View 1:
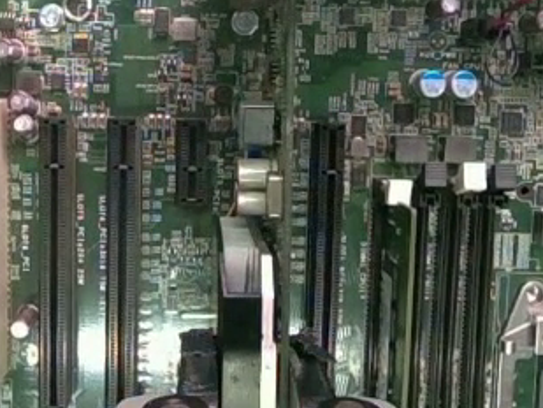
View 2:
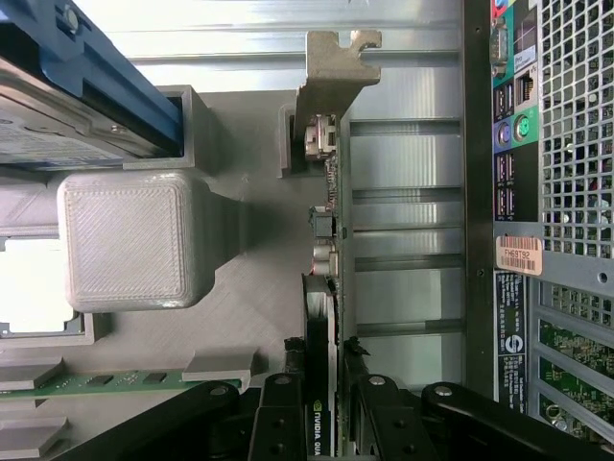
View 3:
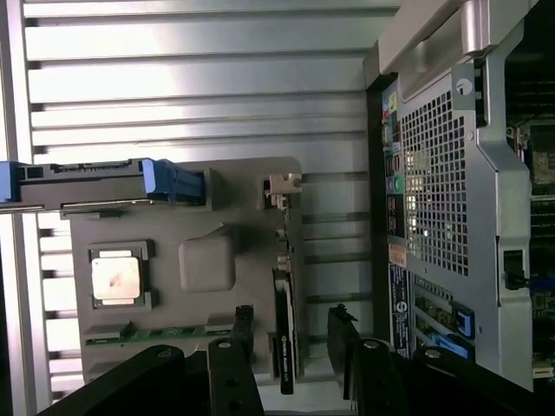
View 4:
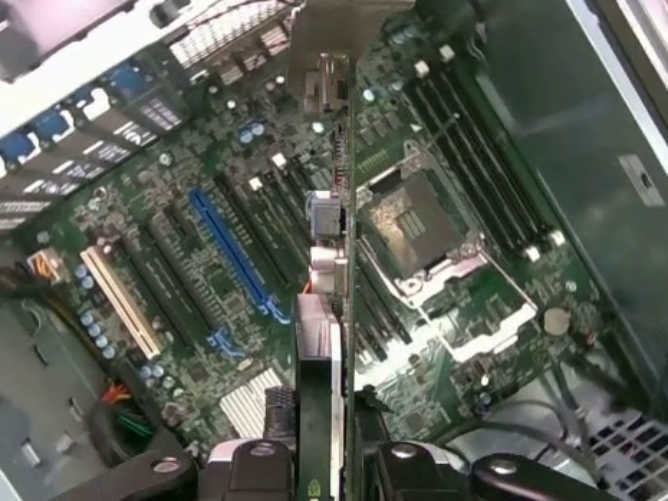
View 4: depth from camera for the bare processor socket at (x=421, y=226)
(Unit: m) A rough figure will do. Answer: roughly 0.40 m
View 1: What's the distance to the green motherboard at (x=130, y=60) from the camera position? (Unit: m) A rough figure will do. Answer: roughly 0.20 m
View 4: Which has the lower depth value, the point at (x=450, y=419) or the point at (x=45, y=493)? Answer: the point at (x=45, y=493)
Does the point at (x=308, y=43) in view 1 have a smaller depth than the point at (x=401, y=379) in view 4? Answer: yes
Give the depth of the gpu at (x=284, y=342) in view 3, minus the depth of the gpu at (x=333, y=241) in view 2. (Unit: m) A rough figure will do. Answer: 0.11 m
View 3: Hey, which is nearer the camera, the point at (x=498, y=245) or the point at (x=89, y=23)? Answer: the point at (x=498, y=245)
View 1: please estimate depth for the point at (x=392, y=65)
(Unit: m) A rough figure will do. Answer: roughly 0.21 m
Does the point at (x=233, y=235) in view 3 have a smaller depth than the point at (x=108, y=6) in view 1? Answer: no
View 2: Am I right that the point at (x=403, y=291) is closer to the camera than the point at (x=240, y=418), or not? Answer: no
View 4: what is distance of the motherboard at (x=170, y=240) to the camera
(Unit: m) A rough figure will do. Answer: roughly 0.39 m
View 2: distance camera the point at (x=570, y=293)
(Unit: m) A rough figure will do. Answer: roughly 0.18 m
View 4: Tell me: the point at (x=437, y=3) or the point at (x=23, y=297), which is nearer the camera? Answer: the point at (x=23, y=297)
